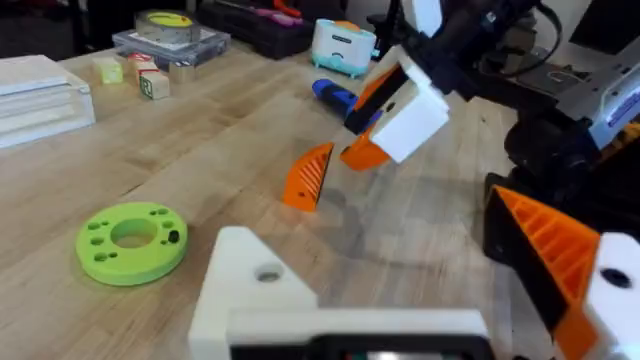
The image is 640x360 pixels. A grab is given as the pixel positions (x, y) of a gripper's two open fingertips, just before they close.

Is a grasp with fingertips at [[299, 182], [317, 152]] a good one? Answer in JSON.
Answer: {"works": true}

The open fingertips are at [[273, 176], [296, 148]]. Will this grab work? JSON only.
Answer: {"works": false, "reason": "misses"}

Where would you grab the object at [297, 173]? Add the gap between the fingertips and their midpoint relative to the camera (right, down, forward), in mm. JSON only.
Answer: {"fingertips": [[284, 159], [335, 177]], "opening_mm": 62, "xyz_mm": [-8, -17, 408]}

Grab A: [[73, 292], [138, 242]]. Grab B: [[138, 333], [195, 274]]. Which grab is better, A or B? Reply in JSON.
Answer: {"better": "A", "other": "misses"}

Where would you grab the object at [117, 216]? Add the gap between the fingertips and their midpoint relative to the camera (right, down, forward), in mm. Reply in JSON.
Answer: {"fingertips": [[99, 297], [140, 244]], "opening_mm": 59, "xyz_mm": [-166, 72, 309]}

